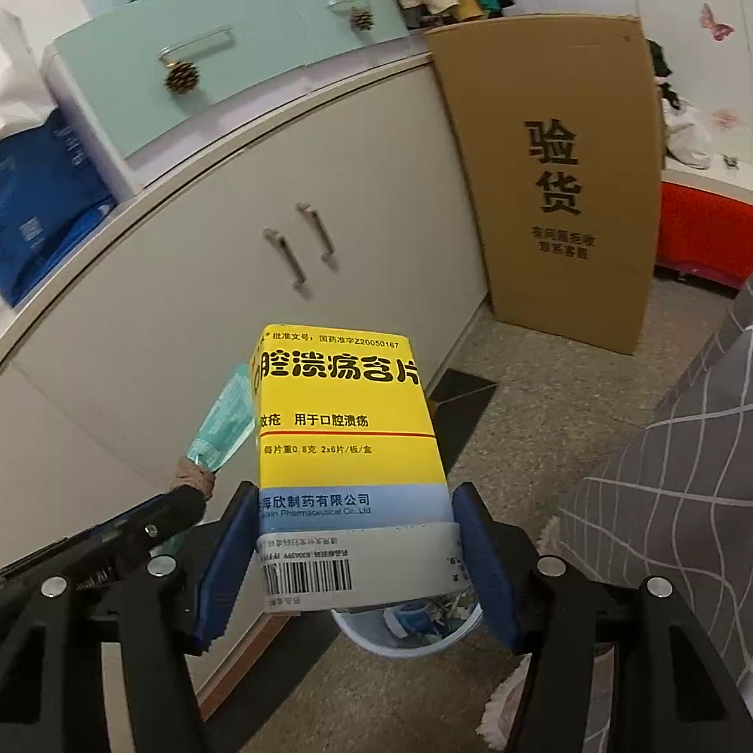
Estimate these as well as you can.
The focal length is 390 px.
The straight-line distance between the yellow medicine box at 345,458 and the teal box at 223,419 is 11.4 cm.
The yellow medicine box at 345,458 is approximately 5.4 cm in width.
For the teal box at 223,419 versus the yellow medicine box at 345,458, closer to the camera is the yellow medicine box.
